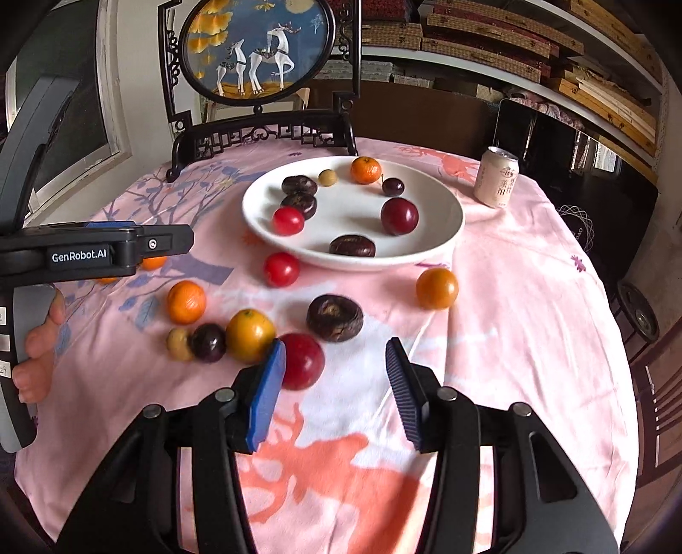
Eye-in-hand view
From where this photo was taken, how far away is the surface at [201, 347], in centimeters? 16.2 cm
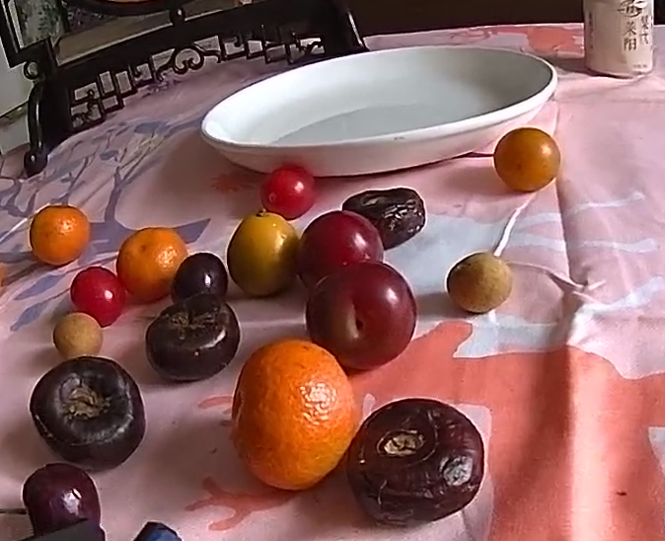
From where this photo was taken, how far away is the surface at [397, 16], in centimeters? 127.6 cm
